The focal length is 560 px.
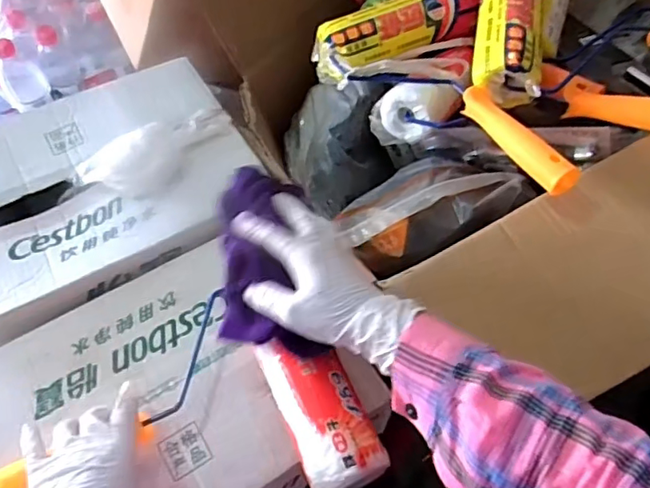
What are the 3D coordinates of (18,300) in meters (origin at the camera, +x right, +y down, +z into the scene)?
(-0.315, 0.058, 0.581)

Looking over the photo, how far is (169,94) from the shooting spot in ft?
2.35

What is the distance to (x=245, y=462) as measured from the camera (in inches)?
20.54

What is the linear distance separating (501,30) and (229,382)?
458 millimetres

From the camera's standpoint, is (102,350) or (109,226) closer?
(102,350)

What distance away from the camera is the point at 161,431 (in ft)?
1.73

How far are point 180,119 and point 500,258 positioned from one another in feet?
1.33

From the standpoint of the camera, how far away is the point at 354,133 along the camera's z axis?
71.1 centimetres

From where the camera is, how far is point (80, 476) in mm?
410

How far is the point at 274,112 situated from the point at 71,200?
32.6 centimetres

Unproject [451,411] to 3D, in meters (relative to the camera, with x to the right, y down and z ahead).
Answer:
(0.085, 0.113, 0.380)

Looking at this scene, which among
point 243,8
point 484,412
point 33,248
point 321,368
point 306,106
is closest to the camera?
point 484,412

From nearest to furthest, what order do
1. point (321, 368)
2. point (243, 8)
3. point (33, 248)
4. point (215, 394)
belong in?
1. point (321, 368)
2. point (215, 394)
3. point (33, 248)
4. point (243, 8)

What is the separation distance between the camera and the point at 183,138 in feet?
2.16

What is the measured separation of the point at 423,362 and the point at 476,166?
13.92 inches

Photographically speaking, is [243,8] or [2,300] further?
[243,8]

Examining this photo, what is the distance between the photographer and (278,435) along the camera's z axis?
0.53 meters

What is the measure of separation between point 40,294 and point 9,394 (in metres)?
0.10

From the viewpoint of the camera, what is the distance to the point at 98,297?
603mm

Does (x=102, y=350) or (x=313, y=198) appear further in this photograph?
(x=313, y=198)

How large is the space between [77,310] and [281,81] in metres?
0.44

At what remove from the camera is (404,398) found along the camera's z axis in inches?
16.39

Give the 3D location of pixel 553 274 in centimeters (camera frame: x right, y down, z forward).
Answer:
(23.3, 3.0, 57.3)
